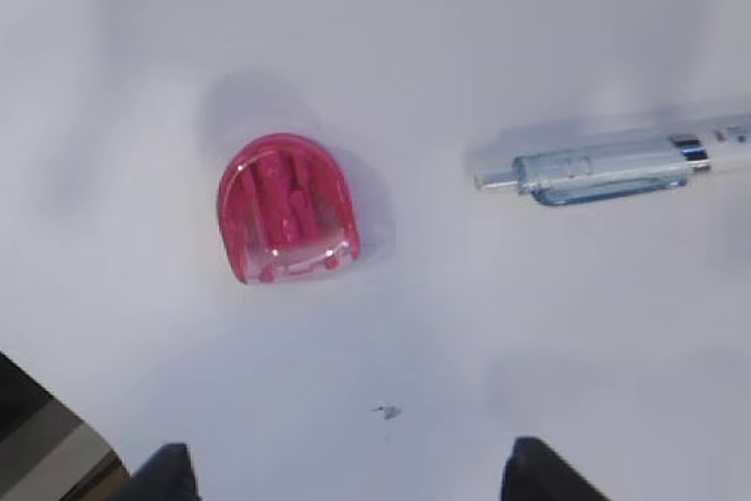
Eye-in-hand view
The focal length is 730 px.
Q1. Teleop here, how wide is the pink pencil sharpener so I can set the jaws in centimeters? Answer in a sentence.
A1. The breadth of the pink pencil sharpener is about 3.6 centimetres.

Q2. What's the distance to the pink pencil sharpener from the camera position in centimeters? Answer in a sentence.
A2. The z-distance from the camera to the pink pencil sharpener is 19.8 centimetres.

